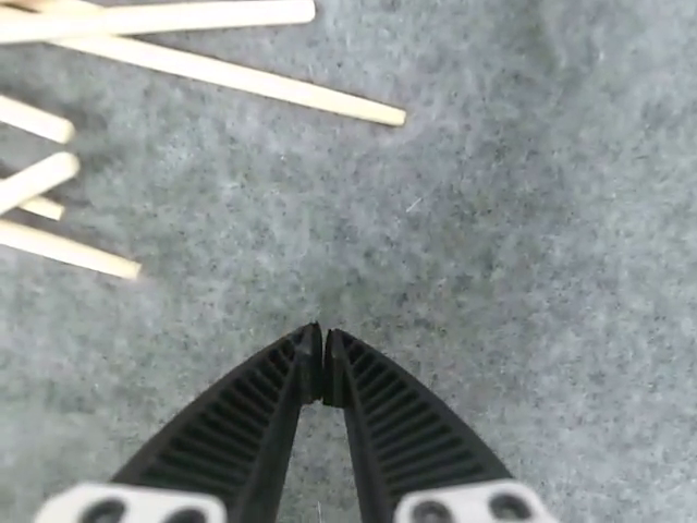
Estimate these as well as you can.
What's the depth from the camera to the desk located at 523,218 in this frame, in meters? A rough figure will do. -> 0.14 m.
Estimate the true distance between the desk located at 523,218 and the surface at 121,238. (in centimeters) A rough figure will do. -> 11 cm.
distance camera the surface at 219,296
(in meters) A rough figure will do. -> 0.13 m.
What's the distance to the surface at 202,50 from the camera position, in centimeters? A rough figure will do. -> 12 cm.
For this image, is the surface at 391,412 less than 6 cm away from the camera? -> No.
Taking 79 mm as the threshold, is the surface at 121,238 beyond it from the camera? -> Yes.
